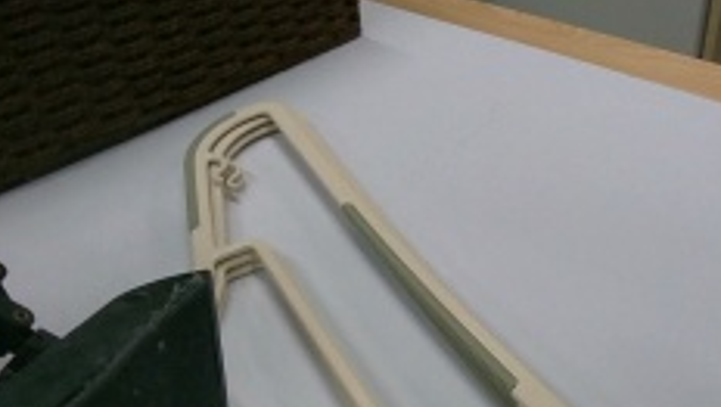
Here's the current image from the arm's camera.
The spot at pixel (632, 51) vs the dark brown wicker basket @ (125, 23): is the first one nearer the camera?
No

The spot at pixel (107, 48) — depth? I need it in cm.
Around 44.3 cm

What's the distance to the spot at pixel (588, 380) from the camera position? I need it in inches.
Around 10.1 in

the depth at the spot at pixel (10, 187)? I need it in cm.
Around 43.8 cm

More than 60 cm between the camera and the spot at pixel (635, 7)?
Yes

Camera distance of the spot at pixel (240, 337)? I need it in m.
Around 0.309 m

